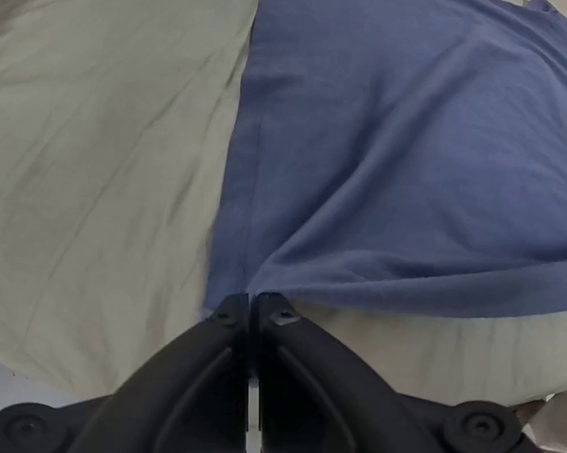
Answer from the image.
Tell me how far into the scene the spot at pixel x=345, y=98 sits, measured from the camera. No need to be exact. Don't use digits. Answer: Twenty-three centimetres.
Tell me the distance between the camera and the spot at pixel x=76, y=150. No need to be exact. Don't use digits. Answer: Nineteen centimetres.
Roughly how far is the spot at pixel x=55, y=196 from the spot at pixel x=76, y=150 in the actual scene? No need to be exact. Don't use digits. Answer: Four centimetres.
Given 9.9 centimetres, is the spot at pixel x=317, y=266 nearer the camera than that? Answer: No.
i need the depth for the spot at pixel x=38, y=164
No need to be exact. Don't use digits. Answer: Eighteen centimetres.
